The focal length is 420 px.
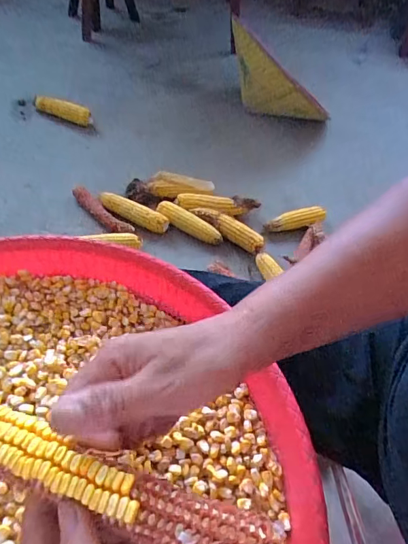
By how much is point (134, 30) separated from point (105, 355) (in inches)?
79.20

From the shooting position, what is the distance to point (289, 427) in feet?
1.102

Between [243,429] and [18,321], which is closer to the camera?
[243,429]

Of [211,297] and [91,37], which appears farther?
[91,37]

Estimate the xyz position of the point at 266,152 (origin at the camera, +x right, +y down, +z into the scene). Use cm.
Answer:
(22.4, -42.9, 152.0)

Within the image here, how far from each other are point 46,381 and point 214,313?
164 millimetres

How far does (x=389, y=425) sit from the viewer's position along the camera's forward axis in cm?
41.1

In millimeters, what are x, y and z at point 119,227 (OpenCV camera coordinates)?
(-208, -110, 1040)

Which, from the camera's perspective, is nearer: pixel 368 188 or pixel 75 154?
pixel 75 154

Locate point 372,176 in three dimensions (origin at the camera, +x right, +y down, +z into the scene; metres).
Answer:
(0.697, -0.394, 1.744)

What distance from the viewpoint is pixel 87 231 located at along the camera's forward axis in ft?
3.596

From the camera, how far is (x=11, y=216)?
3.597 ft

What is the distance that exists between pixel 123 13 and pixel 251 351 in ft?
6.103

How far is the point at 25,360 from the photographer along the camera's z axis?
1.273ft

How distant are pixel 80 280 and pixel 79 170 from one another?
1.120 meters

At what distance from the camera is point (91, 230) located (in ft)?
3.600

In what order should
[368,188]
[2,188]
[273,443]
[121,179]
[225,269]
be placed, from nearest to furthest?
[273,443] < [225,269] < [2,188] < [121,179] < [368,188]

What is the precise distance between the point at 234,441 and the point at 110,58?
1.745m

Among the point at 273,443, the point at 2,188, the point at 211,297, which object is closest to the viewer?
the point at 273,443

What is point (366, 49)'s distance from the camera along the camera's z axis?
6.653 ft

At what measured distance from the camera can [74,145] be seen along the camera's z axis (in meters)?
1.326

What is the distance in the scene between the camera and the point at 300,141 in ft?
4.975

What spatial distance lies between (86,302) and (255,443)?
0.698 ft
